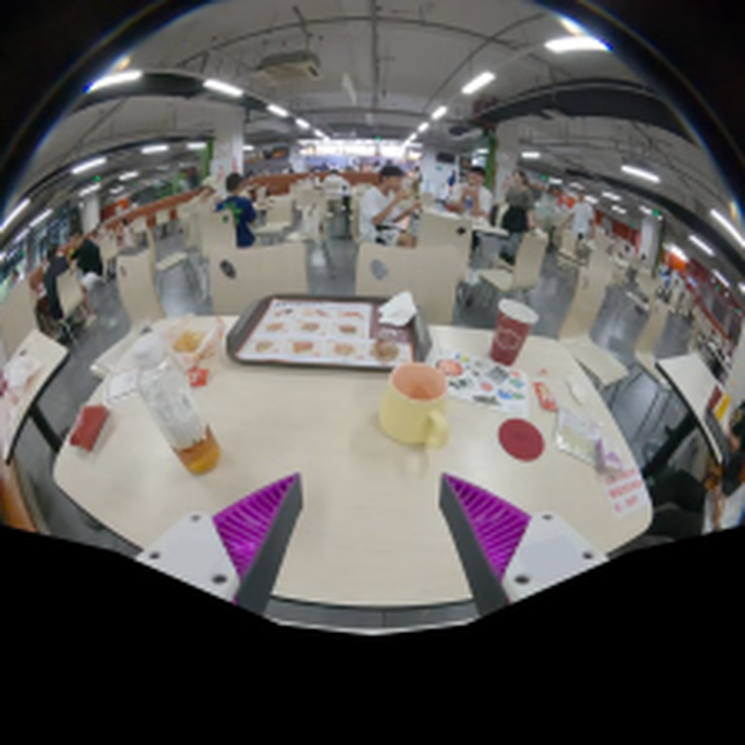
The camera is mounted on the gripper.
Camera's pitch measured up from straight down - 50°
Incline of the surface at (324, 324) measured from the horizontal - 1°
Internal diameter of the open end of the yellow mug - 80 millimeters
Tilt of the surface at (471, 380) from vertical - 89°
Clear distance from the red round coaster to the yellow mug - 114 millimeters
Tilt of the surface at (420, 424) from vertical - 5°
